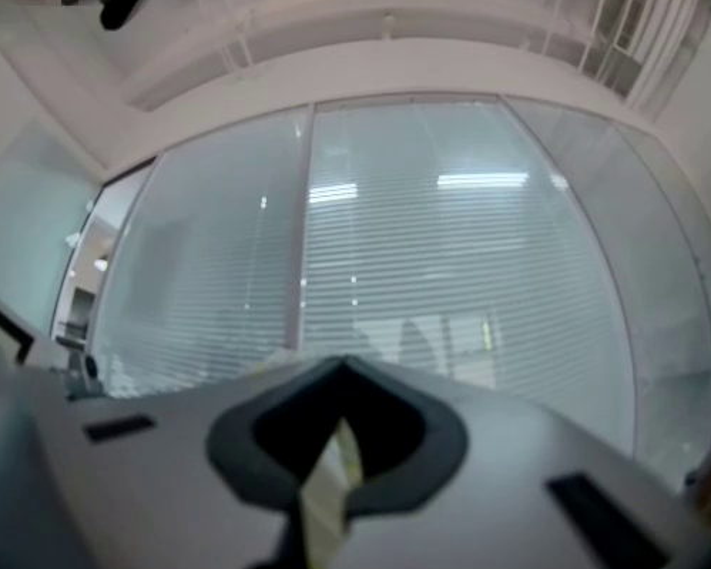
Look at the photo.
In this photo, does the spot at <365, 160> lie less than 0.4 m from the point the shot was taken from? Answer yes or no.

no

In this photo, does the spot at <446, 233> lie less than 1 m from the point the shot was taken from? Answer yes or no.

yes

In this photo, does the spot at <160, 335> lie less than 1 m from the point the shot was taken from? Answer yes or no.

yes

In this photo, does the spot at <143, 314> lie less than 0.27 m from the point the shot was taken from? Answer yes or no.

no

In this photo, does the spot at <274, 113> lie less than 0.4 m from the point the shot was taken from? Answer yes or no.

no

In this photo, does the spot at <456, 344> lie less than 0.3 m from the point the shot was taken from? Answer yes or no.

no

